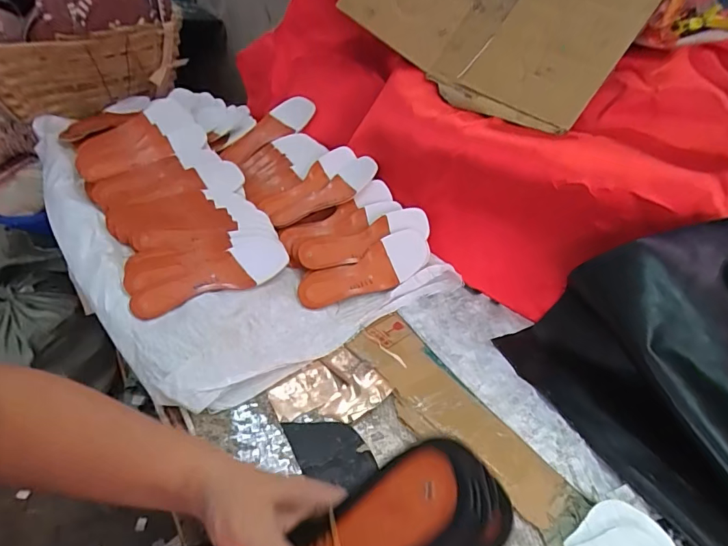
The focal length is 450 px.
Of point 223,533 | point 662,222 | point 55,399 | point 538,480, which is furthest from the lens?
point 662,222

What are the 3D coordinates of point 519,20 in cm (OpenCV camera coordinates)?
(26.1, -42.4, 75.4)

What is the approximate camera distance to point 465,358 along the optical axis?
2.103ft

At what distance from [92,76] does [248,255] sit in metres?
0.684

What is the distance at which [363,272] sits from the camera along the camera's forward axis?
73.8cm

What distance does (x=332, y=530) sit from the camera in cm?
24.9

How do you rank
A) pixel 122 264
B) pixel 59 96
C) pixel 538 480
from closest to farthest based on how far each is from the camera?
pixel 538 480 < pixel 122 264 < pixel 59 96

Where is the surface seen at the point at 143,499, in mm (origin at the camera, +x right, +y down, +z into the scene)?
(-161, 166, 328)

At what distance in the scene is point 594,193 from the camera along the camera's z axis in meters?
0.631

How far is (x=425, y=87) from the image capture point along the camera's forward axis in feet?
2.677

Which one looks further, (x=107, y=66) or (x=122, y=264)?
(x=107, y=66)

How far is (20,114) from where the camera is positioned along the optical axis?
981 mm

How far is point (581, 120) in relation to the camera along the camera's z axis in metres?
0.722

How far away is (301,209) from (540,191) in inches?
15.84

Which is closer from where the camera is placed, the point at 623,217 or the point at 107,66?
the point at 623,217

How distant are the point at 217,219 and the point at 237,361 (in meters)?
0.321

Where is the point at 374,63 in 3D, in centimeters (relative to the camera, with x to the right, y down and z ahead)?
(2.3, -45.4, 97.4)

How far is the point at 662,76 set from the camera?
27.64 inches

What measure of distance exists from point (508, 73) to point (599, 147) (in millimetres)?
239

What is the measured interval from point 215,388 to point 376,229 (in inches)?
14.96

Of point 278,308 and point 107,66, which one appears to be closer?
point 278,308

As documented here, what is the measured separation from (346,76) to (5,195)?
2.844ft

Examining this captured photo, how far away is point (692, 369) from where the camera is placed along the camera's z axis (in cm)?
53.6
